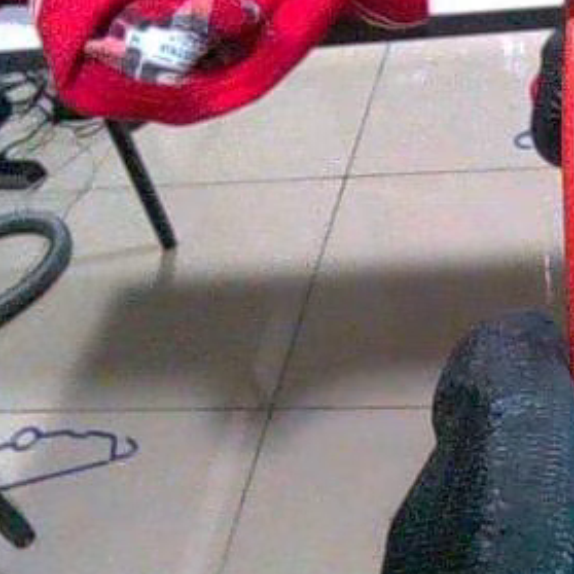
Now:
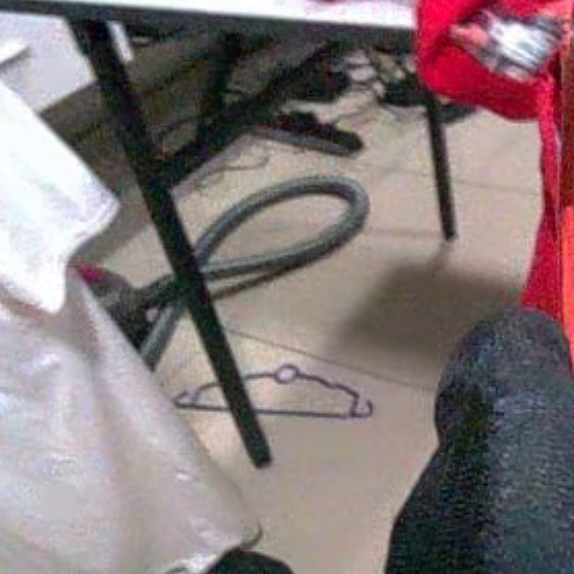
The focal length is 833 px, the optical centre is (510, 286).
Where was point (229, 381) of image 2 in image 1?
out of view
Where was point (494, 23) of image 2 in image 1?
[129, 30]
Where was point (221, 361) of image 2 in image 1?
out of view
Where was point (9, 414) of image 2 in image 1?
out of view
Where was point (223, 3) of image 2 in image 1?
out of view
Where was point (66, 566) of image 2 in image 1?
out of view
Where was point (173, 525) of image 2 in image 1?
out of view
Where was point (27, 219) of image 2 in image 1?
out of view
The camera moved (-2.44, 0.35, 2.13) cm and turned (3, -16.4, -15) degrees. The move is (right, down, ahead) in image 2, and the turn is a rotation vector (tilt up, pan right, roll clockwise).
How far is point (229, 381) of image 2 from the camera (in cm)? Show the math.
Match in image 1: out of view, so can't triangulate
Depth by eye ~ 103.8 cm
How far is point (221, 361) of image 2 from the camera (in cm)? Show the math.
Match in image 1: out of view, so can't triangulate
Depth by eye ~ 101.4 cm
